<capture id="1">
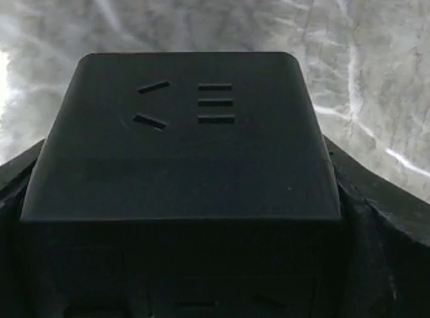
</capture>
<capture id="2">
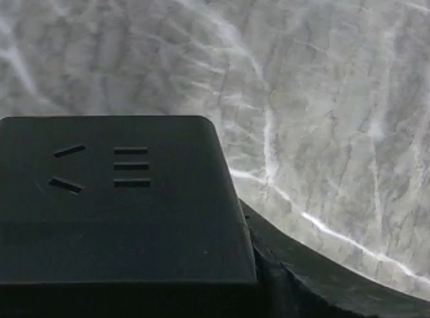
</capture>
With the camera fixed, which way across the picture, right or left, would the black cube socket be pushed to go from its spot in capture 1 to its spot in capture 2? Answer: left
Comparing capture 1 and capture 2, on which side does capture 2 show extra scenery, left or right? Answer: right
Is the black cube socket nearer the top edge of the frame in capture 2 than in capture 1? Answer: no
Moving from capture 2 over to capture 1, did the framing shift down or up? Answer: down
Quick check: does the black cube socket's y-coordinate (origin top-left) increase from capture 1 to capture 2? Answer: yes
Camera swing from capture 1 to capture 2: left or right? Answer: right
